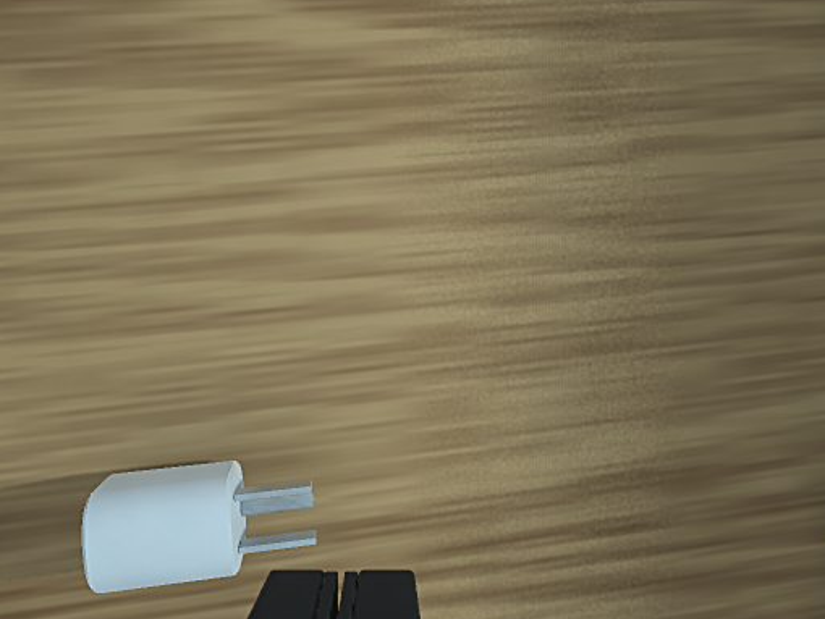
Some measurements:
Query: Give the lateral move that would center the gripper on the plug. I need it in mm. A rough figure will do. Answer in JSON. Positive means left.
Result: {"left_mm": 42}
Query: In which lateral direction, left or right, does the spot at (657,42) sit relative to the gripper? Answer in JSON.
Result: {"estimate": "right"}
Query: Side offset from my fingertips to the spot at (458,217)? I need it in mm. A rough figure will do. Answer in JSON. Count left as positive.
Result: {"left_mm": -23}
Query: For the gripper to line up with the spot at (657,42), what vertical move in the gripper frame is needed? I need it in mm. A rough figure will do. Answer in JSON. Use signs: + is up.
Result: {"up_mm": 99}
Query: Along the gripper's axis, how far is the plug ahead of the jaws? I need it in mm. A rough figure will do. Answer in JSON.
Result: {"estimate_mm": 60}
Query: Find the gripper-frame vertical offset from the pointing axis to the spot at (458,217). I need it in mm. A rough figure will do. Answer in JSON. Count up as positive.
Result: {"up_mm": 49}
